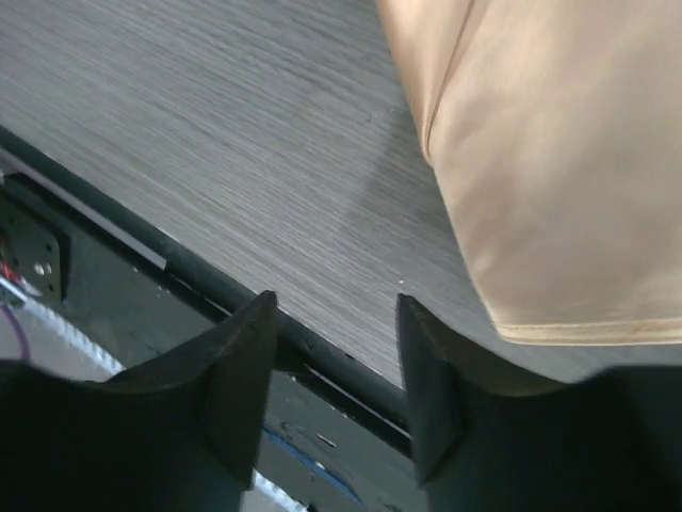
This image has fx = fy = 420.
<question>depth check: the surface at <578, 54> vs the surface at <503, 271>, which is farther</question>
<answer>the surface at <503, 271></answer>
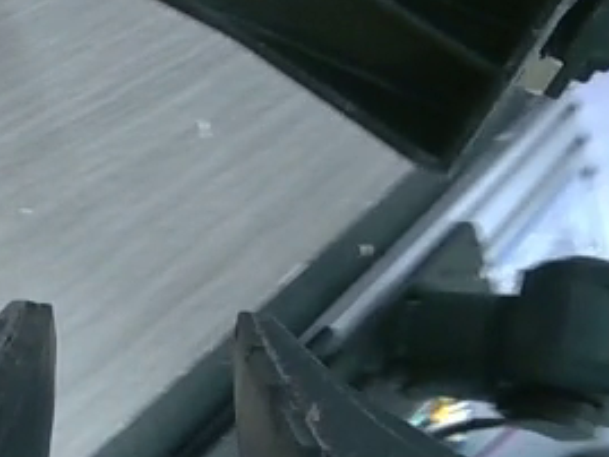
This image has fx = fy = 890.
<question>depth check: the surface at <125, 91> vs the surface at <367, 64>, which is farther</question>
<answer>the surface at <125, 91></answer>
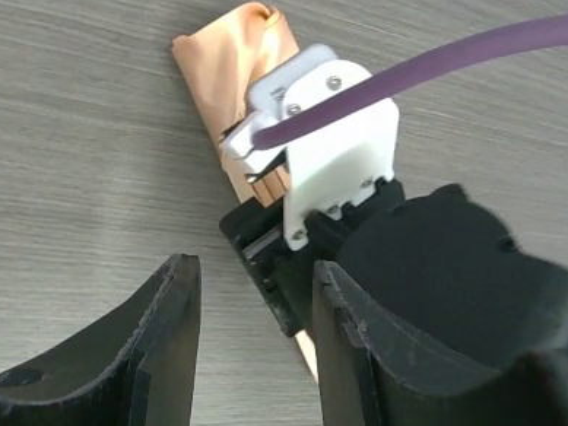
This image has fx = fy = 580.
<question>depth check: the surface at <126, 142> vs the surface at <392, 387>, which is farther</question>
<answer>the surface at <126, 142></answer>
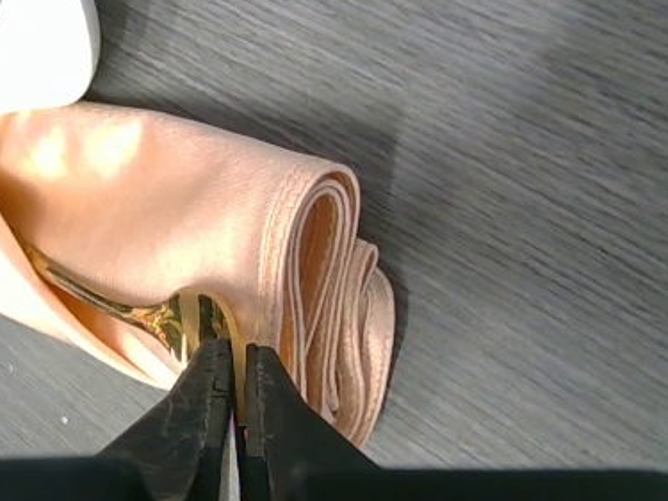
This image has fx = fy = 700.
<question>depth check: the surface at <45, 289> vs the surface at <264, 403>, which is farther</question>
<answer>the surface at <45, 289></answer>
